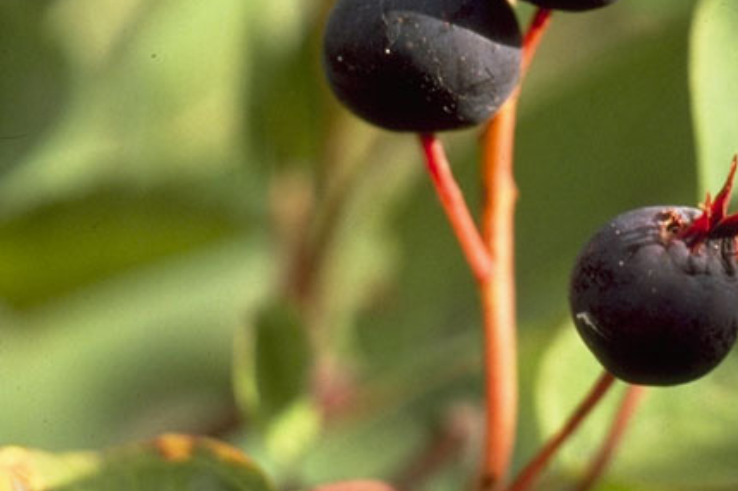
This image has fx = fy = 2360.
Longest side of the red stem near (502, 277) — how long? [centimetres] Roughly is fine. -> 3
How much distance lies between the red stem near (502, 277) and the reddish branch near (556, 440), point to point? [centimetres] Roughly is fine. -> 1
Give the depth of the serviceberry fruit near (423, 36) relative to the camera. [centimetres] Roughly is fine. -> 12
